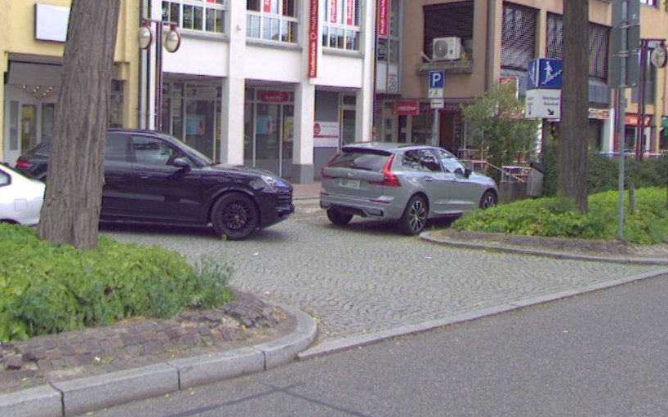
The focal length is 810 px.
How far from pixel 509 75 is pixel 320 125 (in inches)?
264

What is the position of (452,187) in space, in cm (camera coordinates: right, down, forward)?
(226, -41, 1649)

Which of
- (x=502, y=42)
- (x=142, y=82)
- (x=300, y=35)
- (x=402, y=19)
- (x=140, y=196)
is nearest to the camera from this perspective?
(x=140, y=196)

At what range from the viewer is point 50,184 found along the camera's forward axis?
6.83m

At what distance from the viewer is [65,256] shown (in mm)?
6154

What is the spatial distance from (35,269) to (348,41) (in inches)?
932

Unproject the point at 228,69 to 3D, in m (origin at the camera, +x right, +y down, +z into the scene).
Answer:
(-3.03, -3.84, 22.95)

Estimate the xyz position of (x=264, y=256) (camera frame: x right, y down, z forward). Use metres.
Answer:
(-0.99, 0.64, 11.35)

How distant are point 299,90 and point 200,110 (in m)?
3.39

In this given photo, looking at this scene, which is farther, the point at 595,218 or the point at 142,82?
the point at 142,82

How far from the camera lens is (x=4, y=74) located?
1747 cm

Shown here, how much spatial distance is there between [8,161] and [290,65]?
15.8 meters

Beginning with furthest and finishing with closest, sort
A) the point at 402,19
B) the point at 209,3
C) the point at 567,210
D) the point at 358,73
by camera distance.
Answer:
the point at 402,19 → the point at 358,73 → the point at 209,3 → the point at 567,210

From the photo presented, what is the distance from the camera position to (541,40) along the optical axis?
31.6 m

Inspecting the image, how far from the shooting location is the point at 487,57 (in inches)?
1155

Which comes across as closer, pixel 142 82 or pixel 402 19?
pixel 142 82

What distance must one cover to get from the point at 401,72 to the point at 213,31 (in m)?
10.6

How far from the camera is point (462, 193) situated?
1677cm

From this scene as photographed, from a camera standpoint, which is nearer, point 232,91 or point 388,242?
point 388,242

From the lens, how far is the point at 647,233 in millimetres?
13145

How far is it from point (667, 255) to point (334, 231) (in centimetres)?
524

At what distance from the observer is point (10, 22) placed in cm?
1751

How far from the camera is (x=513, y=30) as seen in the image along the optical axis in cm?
3251
